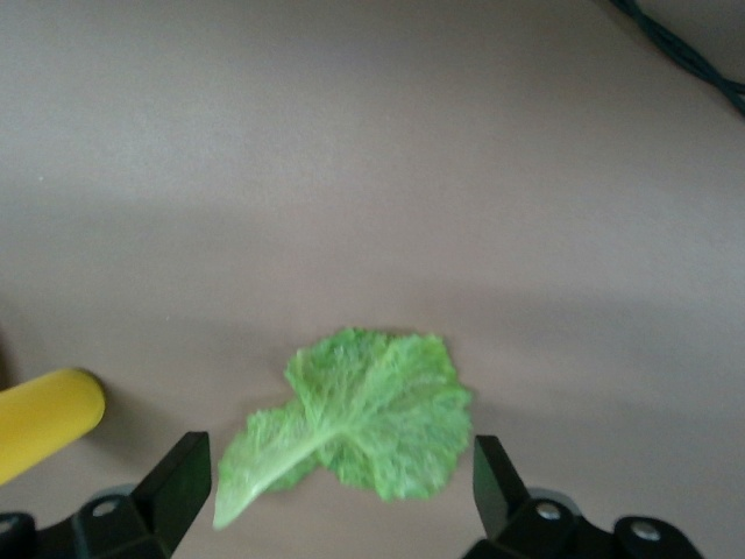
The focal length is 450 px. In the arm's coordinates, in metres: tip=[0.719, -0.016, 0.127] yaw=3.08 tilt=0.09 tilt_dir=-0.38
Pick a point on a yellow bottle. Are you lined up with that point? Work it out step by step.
Yellow bottle: at (50, 410)
Spot straight below the gripper: (372, 360)
Gap right in the picture ≈ -0.188 m
Gap up in the picture ≈ -0.024 m
Picture right, in the arm's axes = (cos(yaw), sin(yaw)) = (cos(3.08), sin(3.08)) = (-0.998, 0.062)
Picture up, in the arm's axes = (-sin(yaw), cos(yaw)) = (-0.062, -0.998)
Move = gap right × picture right + gap up × picture up = -0.188 × (-0.998, 0.062) + (-0.024) × (-0.062, -0.998) = (0.189, 0.012) m
Goal = tip + move = (0.719, -0.016) + (0.189, 0.012) = (0.908, -0.004) m
Length of the move = √(0.189² + 0.012²) = 0.189 m
Lined up (within 0.02 m)? 0.189 ≥ 0.02, so no
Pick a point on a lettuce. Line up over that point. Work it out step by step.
Lettuce: at (376, 414)
Spot straight below the gripper: (372, 360)
Gap right in the picture ≈ 0.003 m
Gap up in the picture ≈ -0.032 m
Picture right, in the arm's axes = (cos(yaw), sin(yaw)) = (cos(3.08), sin(3.08)) = (-0.998, 0.062)
Picture up, in the arm's axes = (-sin(yaw), cos(yaw)) = (-0.062, -0.998)
Move = gap right × picture right + gap up × picture up = 0.003 × (-0.998, 0.062) + (-0.032) × (-0.062, -0.998) = (-0.001, 0.032) m
Goal = tip + move = (0.719, -0.016) + (-0.001, 0.032) = (0.718, 0.016) m
Length of the move = √((-0.001)² + 0.032²) = 0.032 m
Lined up before moving (within 0.02 m)? 0.032 ≥ 0.02, so no
